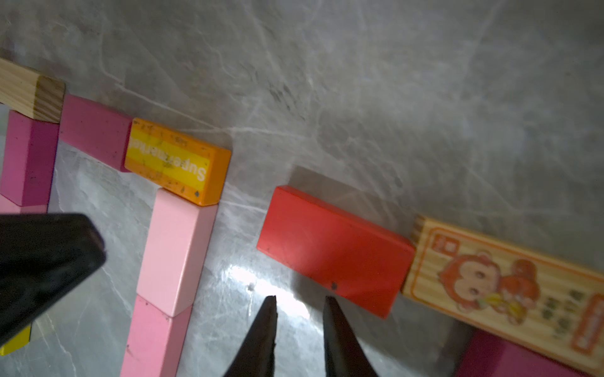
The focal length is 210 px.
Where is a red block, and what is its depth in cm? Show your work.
Pixel: (333, 251)
Edges: (265, 217), (403, 282)
Span in pixels = √((403 - 265)² + (282 - 217)²) = 153 px
Actual span ≈ 6.0 cm
Distance from the camera = focal length · actual span / span in pixels = 210 · 6.0 / 153 = 8.2 cm
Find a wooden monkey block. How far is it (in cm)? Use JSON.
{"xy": [503, 286], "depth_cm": 7.1}
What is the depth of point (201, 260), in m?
0.121
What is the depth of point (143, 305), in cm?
12.0
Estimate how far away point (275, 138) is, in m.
0.108
